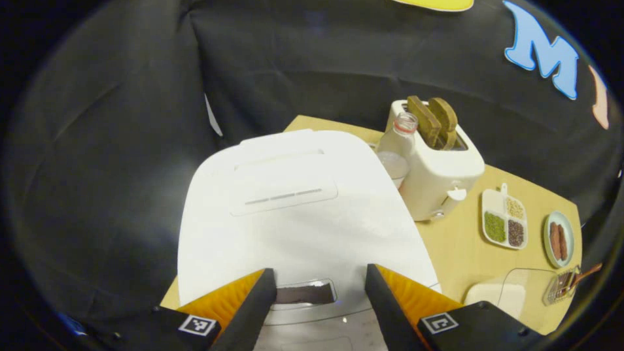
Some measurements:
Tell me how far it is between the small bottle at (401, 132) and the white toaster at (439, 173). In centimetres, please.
~9.3 centimetres
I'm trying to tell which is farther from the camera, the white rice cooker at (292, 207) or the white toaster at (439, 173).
The white toaster
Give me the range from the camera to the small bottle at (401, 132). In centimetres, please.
~30.0 centimetres
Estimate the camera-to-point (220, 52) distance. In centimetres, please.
~42.2 centimetres
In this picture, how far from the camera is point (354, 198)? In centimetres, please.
~19.2 centimetres
